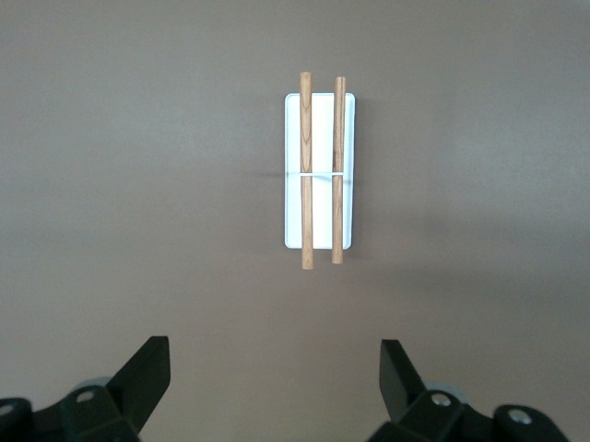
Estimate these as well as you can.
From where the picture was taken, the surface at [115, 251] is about 61 cm away.
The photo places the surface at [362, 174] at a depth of 56 cm.
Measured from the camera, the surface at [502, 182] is 55 cm away.
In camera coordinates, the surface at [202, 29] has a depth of 55 cm.
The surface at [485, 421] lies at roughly 10 cm from the camera.
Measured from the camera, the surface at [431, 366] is 60 cm away.
